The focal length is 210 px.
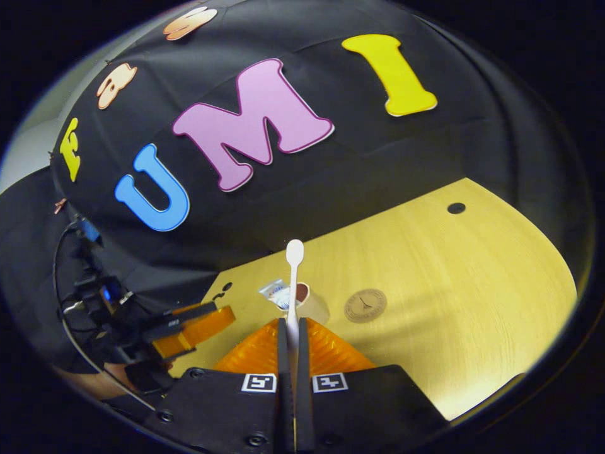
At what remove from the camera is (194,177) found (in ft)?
1.710

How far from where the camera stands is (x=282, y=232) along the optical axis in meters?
0.680

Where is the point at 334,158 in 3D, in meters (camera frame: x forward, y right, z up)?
(0.507, 0.089, 0.206)

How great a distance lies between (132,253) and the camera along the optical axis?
0.739m

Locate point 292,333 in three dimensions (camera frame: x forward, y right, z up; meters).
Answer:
(0.115, -0.005, -0.079)

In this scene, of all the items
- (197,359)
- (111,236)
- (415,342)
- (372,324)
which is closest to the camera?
(415,342)

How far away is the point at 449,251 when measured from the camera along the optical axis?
1.151 ft

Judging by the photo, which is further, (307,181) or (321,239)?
(321,239)

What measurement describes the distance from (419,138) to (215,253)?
2.781ft

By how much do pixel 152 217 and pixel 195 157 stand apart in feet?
1.129

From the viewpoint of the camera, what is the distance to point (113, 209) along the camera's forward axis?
1.842 feet

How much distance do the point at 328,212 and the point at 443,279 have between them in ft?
1.330

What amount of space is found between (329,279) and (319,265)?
83 mm

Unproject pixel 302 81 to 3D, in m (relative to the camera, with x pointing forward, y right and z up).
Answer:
(0.362, 0.010, 0.395)

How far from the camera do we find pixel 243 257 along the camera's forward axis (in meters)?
0.767

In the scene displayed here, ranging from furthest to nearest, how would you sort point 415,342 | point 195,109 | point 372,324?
point 195,109, point 372,324, point 415,342

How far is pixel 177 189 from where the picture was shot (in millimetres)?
543

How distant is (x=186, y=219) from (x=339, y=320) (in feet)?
1.969

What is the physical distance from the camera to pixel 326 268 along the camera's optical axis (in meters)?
0.540

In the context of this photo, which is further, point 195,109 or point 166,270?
point 166,270

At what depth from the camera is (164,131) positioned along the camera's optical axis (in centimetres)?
41.5

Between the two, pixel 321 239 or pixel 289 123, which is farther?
pixel 321 239

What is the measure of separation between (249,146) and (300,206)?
0.825 feet
